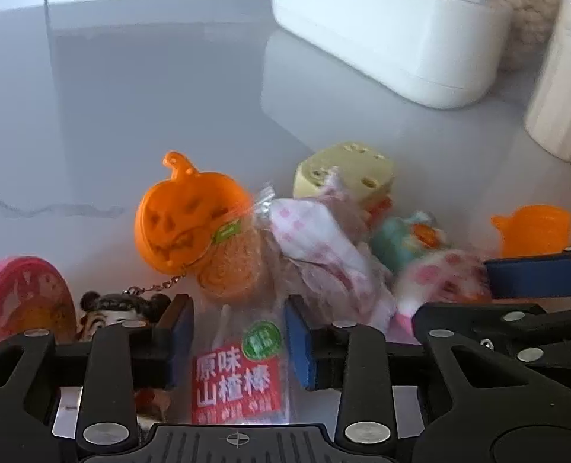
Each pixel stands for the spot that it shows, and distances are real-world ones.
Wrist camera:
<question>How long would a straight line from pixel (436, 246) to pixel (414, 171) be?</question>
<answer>102 mm</answer>
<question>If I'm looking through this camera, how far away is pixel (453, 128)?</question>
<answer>340 mm</answer>
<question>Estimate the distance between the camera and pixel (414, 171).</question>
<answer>287 mm</answer>
